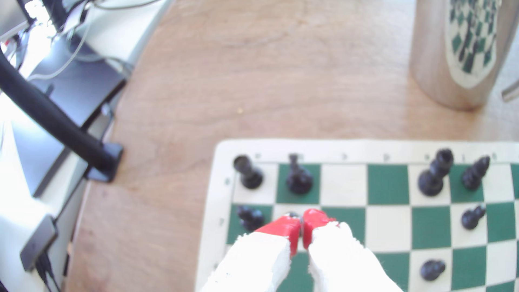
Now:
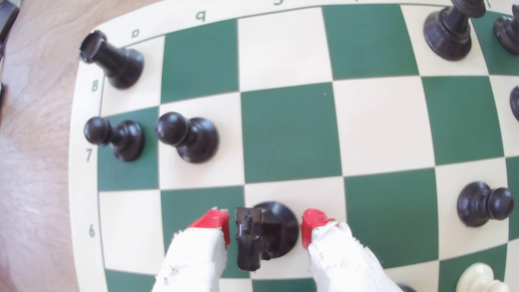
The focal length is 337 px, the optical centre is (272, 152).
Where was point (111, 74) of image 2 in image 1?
[247, 180]
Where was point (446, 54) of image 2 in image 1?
[427, 193]
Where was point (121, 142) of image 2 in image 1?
[251, 220]
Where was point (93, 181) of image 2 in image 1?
[223, 238]
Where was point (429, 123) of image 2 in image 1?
[410, 229]
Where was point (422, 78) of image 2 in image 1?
[412, 206]
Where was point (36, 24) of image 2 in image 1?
[158, 109]
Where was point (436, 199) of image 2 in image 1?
[408, 265]
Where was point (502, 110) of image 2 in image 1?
[455, 223]
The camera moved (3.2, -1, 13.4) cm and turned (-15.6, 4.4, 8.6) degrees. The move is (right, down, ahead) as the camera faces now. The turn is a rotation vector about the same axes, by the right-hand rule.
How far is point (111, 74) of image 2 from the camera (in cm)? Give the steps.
In image 1: (247, 180)
Lens distortion: too large to triangulate
Depth by eye ~ 13.6 cm
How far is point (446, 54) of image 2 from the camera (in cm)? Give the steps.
In image 1: (427, 193)
Lens distortion: too large to triangulate
Depth by eye ~ 11.9 cm
